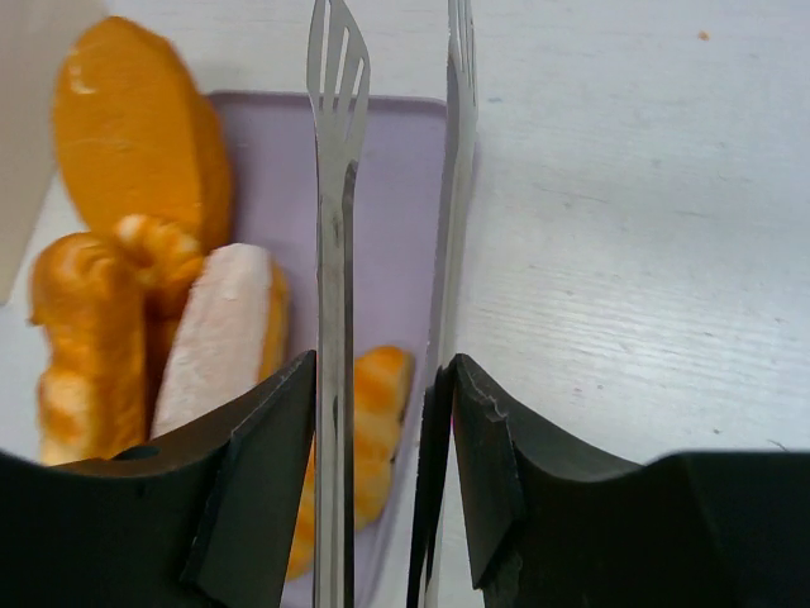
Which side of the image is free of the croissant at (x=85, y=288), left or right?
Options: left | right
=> right
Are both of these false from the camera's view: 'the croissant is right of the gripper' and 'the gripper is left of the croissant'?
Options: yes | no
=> yes
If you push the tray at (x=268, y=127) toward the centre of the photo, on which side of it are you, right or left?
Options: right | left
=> left
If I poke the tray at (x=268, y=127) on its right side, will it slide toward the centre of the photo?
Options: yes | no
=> no
